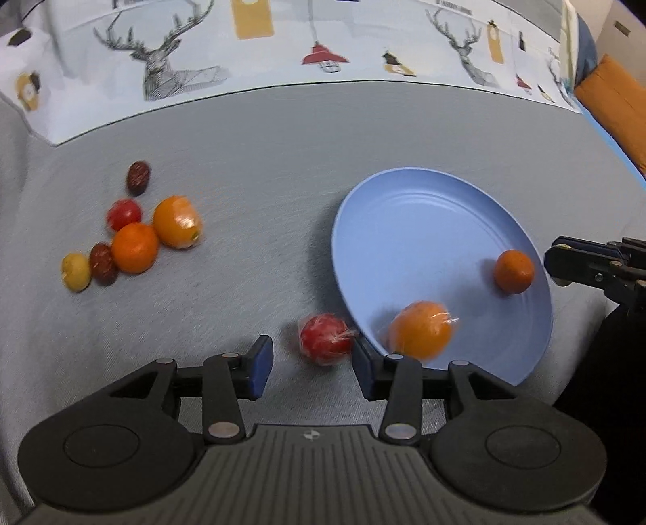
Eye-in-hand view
pixel (308, 165) vs pixel (358, 417) nearer	Pixel (358, 417)
camera-to-pixel (445, 112) distance	381 millimeters
camera range to pixel (524, 221)	285 millimeters
pixel (212, 330)/pixel (280, 227) farther from lens	Pixel (280, 227)
